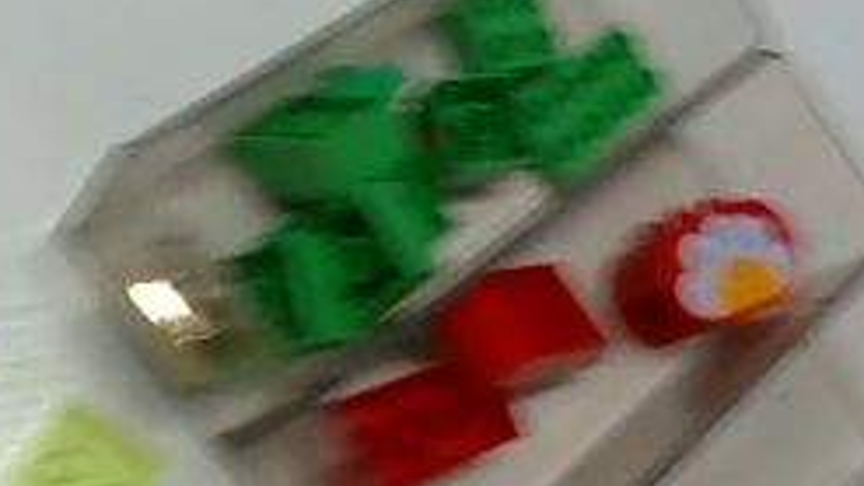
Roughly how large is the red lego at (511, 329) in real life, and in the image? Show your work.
Physical span ≈ 4.0 cm
Endpoints: (478, 279), (547, 384)
Span in pixels = √((547 - 478)² + (384 - 279)²) = 126 px
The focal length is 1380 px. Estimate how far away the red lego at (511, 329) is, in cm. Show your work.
Distance = focal length · physical span / span in pixels = 1380 · 4.0 / 126 = 43.8 cm
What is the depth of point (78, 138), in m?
0.41
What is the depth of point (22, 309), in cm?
38.9
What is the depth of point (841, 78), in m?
0.56
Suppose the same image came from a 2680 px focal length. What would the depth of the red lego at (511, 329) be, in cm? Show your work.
Distance = focal length · physical span / span in pixels = 2680 · 4.0 / 126 = 85.1 cm
